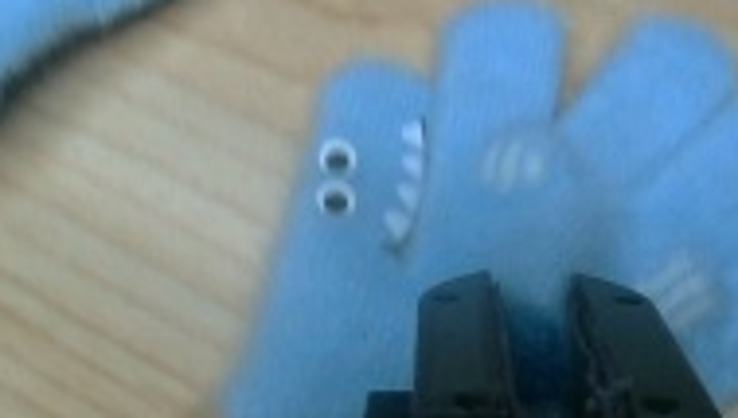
Query: distance camera pixel (263, 52)
A. 32.8 centimetres B. 72.2 centimetres C. 6.8 centimetres D. 14.9 centimetres
Result: D
Query: Which one is closer up, pixel (369, 41) or pixel (478, 201)?
A. pixel (369, 41) B. pixel (478, 201)
Result: B
Query: How far apart are pixel (369, 41) and pixel (44, 267) in real space, point to point?
A. 25.1 centimetres B. 49.6 centimetres C. 12.7 centimetres D. 6.4 centimetres
Result: D
